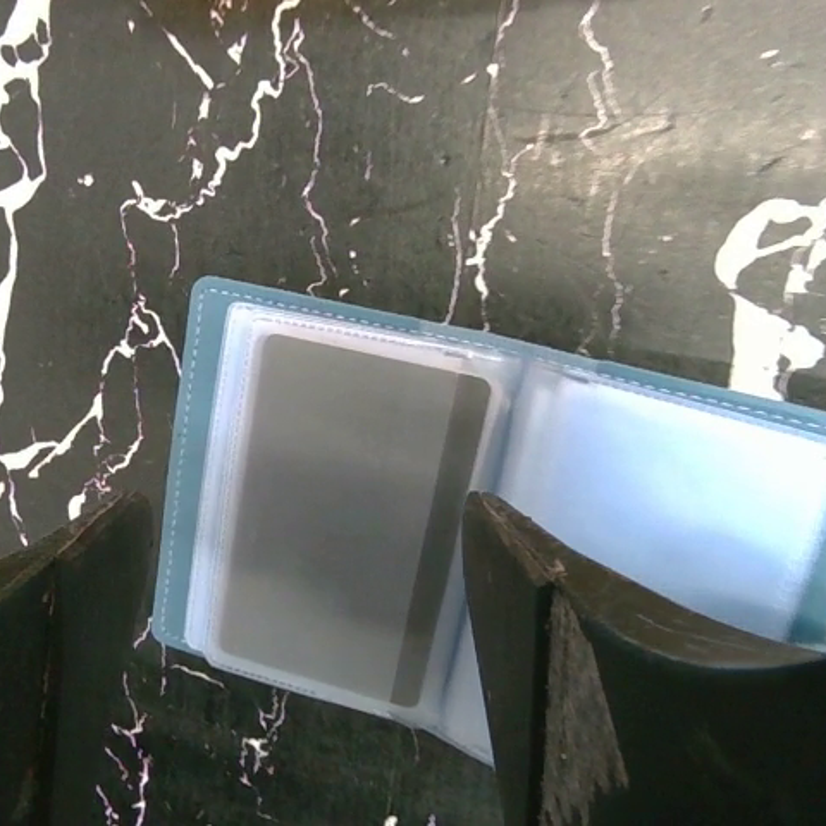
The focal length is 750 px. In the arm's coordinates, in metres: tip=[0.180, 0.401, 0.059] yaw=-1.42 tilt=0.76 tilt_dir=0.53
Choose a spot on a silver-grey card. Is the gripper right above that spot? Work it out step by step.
Silver-grey card: at (341, 517)
Where the gripper would land: (349, 471)
Gap right in the picture ≈ -0.003 m
Gap up in the picture ≈ -0.011 m
Picture right, in the arm's axes = (cos(yaw), sin(yaw)) = (cos(-1.42), sin(-1.42)) = (0.150, -0.989)
Picture up, in the arm's axes = (-sin(yaw), cos(yaw)) = (0.989, 0.150)
Move = gap right × picture right + gap up × picture up = -0.003 × (0.150, -0.989) + (-0.011) × (0.989, 0.150) = (-0.011, 0.001) m
Goal = tip + move = (0.180, 0.401) + (-0.011, 0.001) = (0.169, 0.402) m
Length of the move = √((-0.011)² + 0.001²) = 0.011 m
Lined up (within 0.02 m)? 0.011 < 0.02, so yes
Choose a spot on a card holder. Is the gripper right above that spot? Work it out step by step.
Card holder: at (677, 472)
Where the gripper would land: (349, 471)
Gap right in the picture ≈ 0.071 m
Gap up in the picture ≈ 0.007 m
Picture right, in the arm's axes = (cos(yaw), sin(yaw)) = (cos(-1.42), sin(-1.42)) = (0.150, -0.989)
Picture up, in the arm's axes = (-sin(yaw), cos(yaw)) = (0.989, 0.150)
Move = gap right × picture right + gap up × picture up = 0.071 × (0.150, -0.989) + 0.007 × (0.989, 0.150) = (0.018, -0.069) m
Goal = tip + move = (0.180, 0.401) + (0.018, -0.069) = (0.198, 0.332) m
Length of the move = √(0.018² + (-0.069)²) = 0.071 m
Lined up (within 0.02 m)? 0.071 ≥ 0.02, so no
